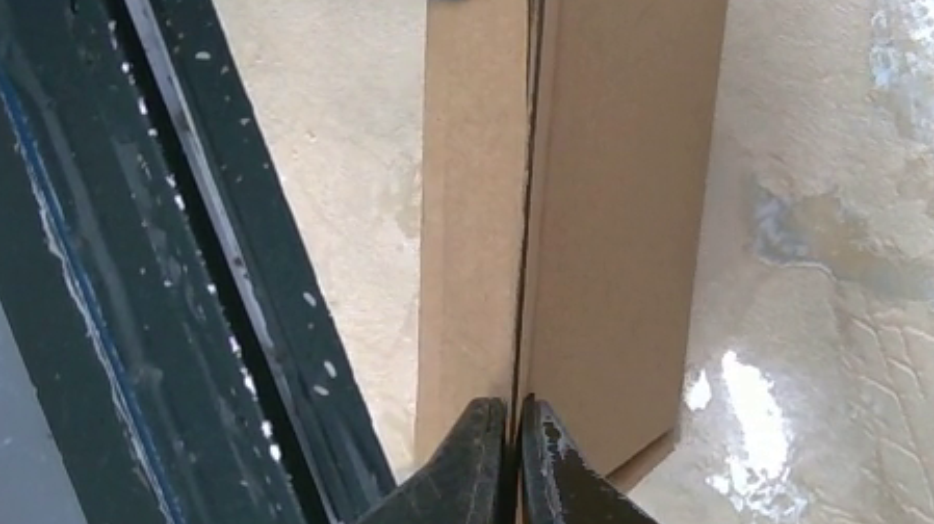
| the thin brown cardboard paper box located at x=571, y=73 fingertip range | 0.060 m. |
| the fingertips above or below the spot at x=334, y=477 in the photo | Above. |
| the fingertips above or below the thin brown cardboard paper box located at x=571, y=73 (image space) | Below. |
